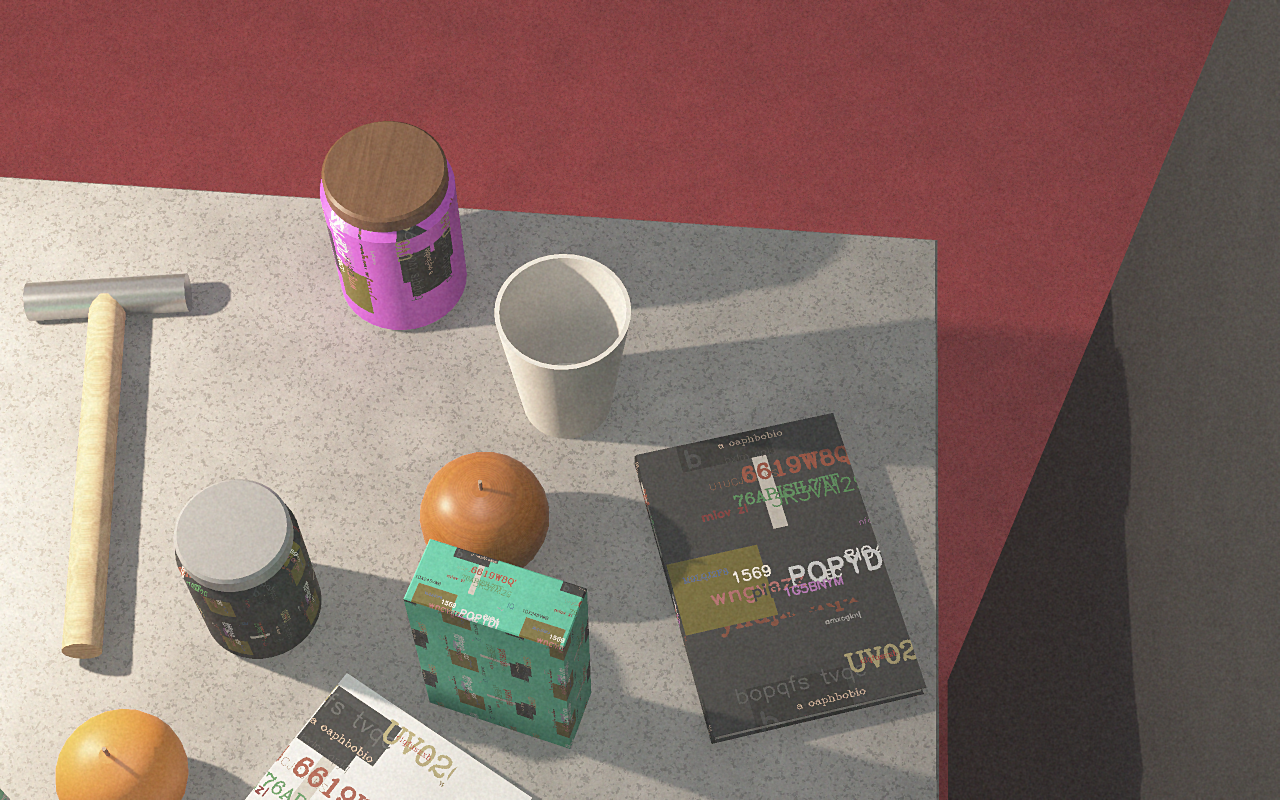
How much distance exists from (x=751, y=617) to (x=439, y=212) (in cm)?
33.0

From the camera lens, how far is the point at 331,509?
4.053ft

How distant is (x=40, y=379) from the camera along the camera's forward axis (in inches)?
50.49

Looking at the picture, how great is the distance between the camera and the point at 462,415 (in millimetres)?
1271

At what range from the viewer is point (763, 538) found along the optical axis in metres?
1.214

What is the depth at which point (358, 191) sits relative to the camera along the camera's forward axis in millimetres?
1200

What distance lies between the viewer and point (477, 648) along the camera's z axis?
105.6cm

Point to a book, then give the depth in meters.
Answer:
(776,578), 1.200 meters

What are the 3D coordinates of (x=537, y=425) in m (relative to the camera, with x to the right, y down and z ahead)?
(-0.069, 0.017, 1.259)

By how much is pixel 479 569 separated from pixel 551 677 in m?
0.076

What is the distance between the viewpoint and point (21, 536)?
1.224 meters

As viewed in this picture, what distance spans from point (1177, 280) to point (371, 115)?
4.935 ft

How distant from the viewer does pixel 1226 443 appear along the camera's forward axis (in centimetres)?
107.0

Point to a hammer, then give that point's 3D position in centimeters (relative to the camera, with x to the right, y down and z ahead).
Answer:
[98, 426], at (-35.8, 1.8, 123.6)

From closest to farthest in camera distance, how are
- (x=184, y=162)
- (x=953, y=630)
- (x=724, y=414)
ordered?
1. (x=724, y=414)
2. (x=953, y=630)
3. (x=184, y=162)

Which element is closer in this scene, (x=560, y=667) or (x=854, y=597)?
(x=560, y=667)

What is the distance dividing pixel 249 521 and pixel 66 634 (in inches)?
6.34

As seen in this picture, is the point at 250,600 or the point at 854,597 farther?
the point at 854,597

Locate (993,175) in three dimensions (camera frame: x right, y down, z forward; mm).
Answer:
(465, -296, 2459)
